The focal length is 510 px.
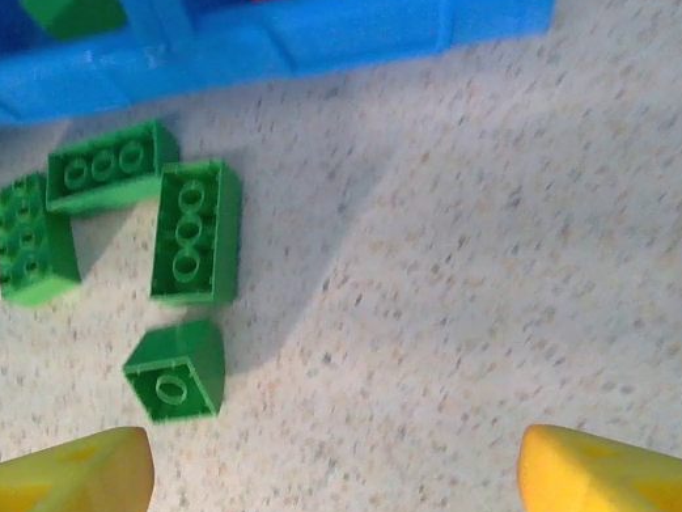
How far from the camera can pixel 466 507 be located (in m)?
0.189

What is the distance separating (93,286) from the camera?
0.841ft

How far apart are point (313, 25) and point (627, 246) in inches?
5.95

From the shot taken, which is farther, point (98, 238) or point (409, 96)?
point (98, 238)

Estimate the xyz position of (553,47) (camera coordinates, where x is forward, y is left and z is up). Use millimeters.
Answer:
(231, -95, 93)

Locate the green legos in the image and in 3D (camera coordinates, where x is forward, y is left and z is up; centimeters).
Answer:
(194,232), at (23.3, 6.7, 1.1)

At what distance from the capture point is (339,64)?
22.8 cm

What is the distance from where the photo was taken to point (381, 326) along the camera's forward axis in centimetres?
21.5

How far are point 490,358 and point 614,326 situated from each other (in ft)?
0.154

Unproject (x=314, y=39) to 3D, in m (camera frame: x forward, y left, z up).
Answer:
(0.213, 0.011, 0.090)

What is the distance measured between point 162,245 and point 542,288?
162 mm

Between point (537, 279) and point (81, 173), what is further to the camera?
point (81, 173)

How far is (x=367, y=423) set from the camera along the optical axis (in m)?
0.206

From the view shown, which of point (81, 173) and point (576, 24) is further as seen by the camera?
point (81, 173)

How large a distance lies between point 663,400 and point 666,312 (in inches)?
1.26

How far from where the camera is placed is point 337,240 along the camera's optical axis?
0.758 feet

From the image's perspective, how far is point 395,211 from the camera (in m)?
0.228

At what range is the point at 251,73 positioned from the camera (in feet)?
0.760
